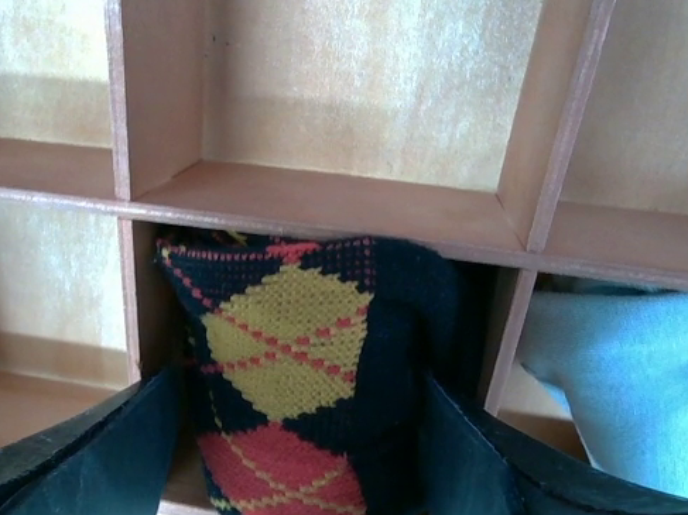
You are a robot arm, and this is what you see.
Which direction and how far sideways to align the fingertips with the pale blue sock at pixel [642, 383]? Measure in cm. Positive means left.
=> -8.1
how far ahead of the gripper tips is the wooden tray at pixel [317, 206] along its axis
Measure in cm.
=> 1.7
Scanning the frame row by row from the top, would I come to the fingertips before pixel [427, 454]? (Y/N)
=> Y
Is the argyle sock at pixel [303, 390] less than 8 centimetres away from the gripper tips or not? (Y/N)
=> Y
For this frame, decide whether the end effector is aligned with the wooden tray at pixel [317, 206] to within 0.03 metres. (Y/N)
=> N
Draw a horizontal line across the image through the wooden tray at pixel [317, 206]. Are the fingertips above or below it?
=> below
